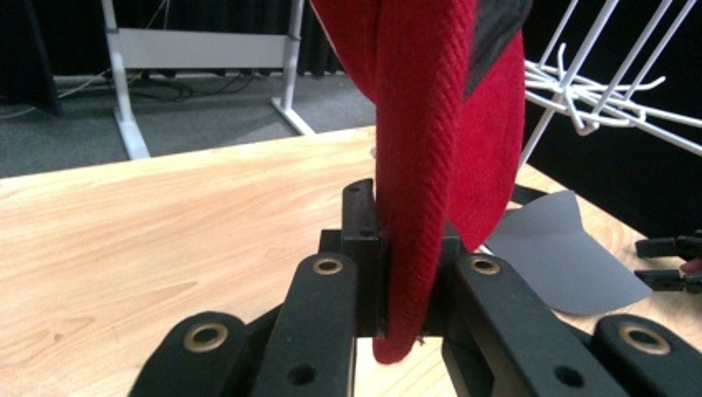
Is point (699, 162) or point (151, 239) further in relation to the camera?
point (699, 162)

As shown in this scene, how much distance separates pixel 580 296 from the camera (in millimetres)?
365

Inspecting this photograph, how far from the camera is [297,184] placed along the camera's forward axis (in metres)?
0.436

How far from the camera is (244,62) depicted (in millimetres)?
1662

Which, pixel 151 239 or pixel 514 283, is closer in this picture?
pixel 514 283

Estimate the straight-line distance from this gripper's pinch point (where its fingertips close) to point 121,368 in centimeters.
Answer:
22.6

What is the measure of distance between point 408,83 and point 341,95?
7.733 ft

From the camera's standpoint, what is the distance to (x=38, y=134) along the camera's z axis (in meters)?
1.356

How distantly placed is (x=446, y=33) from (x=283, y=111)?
1907 mm

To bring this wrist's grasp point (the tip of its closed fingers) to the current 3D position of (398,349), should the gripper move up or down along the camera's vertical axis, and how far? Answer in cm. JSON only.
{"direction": "down", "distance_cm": 3.0}

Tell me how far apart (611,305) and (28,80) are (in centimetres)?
170.2

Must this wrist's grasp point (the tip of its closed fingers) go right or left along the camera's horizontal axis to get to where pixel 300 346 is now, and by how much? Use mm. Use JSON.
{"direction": "left", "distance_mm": 17}

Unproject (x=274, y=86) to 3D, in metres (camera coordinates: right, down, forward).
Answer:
(-0.470, -0.685, 2.186)

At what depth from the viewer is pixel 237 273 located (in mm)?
313

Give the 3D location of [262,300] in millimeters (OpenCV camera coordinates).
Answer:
(-74, 84, 298)

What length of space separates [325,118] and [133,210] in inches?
68.07

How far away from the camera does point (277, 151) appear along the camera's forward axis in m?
0.486

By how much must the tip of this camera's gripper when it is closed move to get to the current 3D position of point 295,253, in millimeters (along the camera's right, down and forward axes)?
(-63, 45, 233)

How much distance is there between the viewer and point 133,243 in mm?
315

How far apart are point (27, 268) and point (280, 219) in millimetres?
207

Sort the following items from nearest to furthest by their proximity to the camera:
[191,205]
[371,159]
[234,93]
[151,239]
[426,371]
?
[426,371]
[151,239]
[191,205]
[371,159]
[234,93]

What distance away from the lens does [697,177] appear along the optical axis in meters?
0.992

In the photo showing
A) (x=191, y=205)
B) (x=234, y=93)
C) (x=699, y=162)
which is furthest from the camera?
(x=234, y=93)

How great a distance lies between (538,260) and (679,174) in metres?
0.974

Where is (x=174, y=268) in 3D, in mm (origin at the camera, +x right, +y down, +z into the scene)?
(-150, 59, 304)

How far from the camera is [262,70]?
2.256 meters

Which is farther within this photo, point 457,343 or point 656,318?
point 656,318
